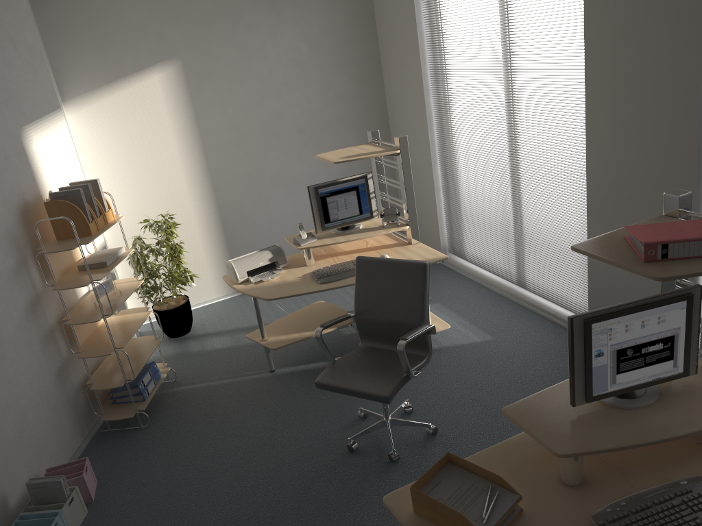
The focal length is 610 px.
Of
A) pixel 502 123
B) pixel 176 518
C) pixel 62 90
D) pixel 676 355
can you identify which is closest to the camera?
pixel 676 355

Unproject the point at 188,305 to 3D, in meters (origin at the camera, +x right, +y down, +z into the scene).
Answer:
(-1.47, 0.38, 5.47)

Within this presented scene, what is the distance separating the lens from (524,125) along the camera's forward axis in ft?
14.7

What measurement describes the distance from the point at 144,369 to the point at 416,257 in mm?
2165

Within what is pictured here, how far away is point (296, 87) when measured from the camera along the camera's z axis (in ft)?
19.3

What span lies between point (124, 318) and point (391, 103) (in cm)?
339

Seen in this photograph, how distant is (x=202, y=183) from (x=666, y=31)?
404 cm

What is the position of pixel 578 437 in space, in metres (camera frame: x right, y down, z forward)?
(0.82, 0.62, 2.18)

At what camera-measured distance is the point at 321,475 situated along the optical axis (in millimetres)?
3516

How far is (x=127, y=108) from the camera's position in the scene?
533 centimetres

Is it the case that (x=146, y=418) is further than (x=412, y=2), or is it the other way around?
(x=412, y=2)

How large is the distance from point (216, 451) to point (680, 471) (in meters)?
2.69

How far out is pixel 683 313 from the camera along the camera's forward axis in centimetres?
221

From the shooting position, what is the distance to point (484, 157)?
5105mm

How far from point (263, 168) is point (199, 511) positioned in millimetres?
3469

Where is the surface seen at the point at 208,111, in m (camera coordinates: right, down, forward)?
(-1.32, -1.40, 5.62)

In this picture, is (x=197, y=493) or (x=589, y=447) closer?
(x=589, y=447)

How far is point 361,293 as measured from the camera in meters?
3.73

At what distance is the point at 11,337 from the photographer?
3589 millimetres

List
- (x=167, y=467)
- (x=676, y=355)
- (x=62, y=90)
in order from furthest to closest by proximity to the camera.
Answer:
(x=62, y=90), (x=167, y=467), (x=676, y=355)

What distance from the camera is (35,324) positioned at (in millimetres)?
3819

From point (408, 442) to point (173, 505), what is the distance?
1404mm

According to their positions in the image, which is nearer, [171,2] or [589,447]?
[589,447]
